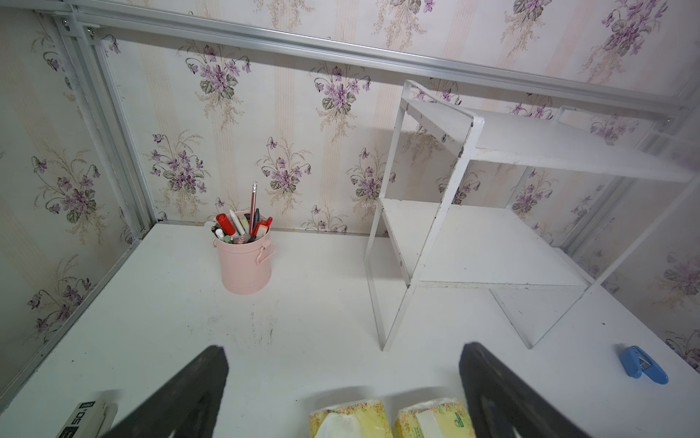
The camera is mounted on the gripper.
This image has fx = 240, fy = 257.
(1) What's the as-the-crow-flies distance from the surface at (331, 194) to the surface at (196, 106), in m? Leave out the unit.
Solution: 0.33
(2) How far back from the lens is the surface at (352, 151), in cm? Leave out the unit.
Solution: 57
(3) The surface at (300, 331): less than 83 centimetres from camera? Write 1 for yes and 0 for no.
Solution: 1
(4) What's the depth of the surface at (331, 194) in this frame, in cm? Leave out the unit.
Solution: 62
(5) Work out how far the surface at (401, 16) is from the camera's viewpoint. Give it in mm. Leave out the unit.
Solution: 430
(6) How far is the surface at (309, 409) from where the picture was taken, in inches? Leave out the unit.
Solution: 13
